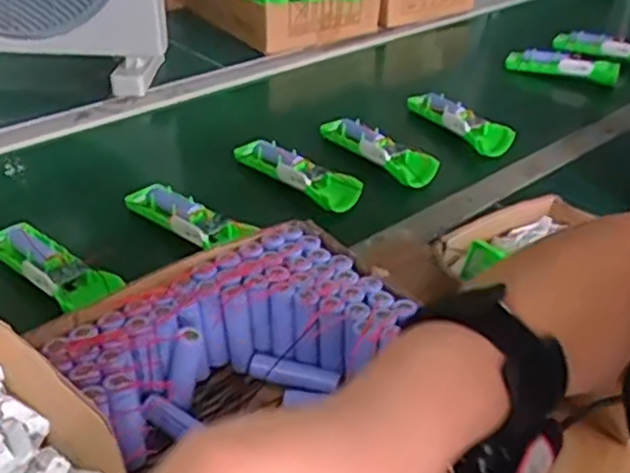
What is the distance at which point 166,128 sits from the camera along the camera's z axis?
3.513 feet

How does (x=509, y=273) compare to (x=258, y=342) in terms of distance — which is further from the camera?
(x=258, y=342)

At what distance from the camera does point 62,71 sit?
101.9 cm

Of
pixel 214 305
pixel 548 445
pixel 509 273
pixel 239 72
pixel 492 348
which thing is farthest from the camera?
pixel 239 72

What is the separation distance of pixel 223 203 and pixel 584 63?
0.597 meters

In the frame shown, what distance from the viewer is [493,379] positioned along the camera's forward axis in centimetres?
27.2

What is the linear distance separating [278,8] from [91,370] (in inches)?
31.08

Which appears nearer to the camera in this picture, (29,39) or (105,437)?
(105,437)

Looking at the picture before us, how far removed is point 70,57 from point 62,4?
0.087 metres

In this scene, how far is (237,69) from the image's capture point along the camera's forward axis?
108.6cm

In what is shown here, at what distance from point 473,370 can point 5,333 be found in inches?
9.54

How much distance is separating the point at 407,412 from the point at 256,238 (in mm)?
306

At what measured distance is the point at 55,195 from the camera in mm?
1089

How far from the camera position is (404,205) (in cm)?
100.6

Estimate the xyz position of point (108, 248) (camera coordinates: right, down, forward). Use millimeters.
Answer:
(-322, 19, 1106)

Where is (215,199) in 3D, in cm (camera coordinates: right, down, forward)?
(-15.7, -5.9, 111.8)

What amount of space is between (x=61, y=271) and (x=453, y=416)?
1.413 ft

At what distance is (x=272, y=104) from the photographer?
3.674 feet

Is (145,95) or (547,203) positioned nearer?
(547,203)

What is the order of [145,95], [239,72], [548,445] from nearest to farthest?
[548,445], [145,95], [239,72]

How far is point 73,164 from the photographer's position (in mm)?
1079

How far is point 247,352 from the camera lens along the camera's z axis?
0.520 meters

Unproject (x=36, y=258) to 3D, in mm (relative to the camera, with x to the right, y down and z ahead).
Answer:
(-237, 18, 605)
